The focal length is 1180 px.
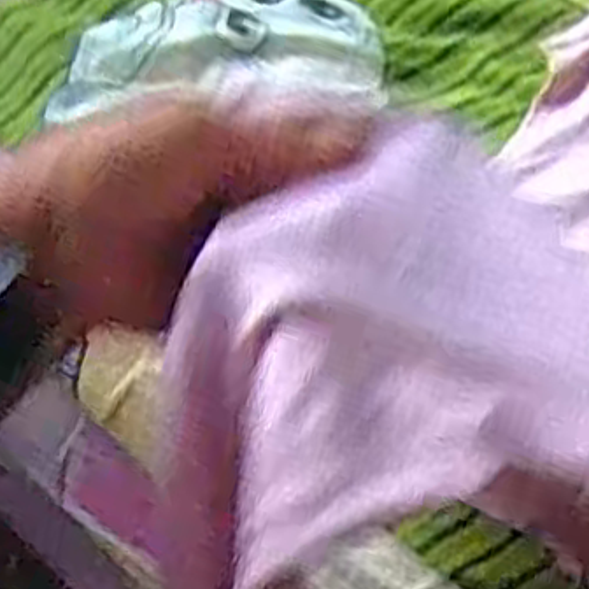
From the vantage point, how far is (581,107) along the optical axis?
513mm

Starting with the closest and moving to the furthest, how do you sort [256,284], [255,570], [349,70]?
[255,570] → [256,284] → [349,70]

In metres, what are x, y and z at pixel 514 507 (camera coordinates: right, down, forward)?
(0.081, 0.079, 0.437)

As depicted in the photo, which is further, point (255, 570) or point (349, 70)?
point (349, 70)

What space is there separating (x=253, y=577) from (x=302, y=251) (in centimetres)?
9.5

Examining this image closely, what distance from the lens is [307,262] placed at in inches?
13.37

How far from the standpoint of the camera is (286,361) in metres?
0.33

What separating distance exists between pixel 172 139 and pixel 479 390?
0.12 metres

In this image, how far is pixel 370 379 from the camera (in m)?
0.32

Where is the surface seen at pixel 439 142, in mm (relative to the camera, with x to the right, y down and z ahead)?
(45, -47, 383)

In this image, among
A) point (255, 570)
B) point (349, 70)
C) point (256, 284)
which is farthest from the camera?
point (349, 70)

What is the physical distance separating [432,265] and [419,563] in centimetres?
15.4

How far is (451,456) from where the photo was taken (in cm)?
31.2

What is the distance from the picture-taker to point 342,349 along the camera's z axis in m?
0.33

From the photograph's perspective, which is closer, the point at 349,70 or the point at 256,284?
the point at 256,284

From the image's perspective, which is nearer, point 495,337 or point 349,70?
point 495,337

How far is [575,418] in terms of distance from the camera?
31.4 cm

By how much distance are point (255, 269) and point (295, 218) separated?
21 mm

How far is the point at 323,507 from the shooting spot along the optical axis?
0.31 m

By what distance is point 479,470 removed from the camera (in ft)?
1.02

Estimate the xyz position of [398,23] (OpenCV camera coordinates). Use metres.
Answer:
(0.047, -0.122, 0.560)

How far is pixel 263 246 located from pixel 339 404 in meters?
0.05

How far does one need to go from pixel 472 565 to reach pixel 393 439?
141 millimetres
